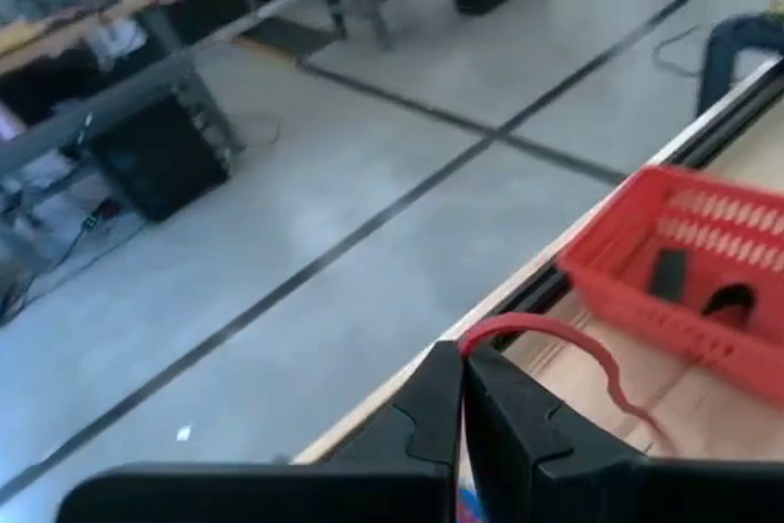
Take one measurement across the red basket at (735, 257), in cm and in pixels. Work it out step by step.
Physical size ≈ 11.3 cm
Edge pixels: (687, 358), (767, 193)
Size in pixels = √((767 - 687)² + (358 - 193)²) = 183 px
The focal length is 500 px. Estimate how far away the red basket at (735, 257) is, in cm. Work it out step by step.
Distance = focal length × physical size / size in pixels = 500 × 11.3 / 183 = 30.9 cm
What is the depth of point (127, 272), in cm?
224.7
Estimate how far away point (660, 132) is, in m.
1.839
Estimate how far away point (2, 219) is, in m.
2.453
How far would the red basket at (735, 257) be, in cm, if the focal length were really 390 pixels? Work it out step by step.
Distance = focal length × physical size / size in pixels = 390 × 11.3 / 183 = 24.1 cm
